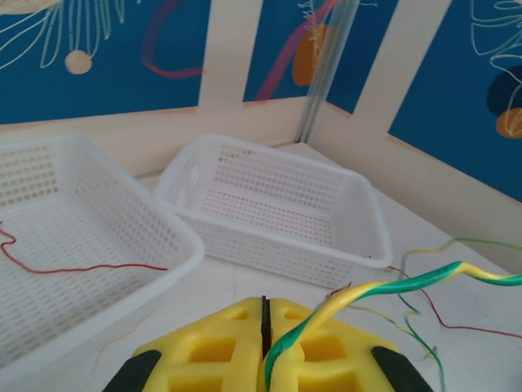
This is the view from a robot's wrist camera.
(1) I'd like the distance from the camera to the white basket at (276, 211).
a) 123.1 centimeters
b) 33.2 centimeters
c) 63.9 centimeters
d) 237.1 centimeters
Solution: c)
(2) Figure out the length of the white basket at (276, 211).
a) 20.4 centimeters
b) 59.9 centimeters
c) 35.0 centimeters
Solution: c)
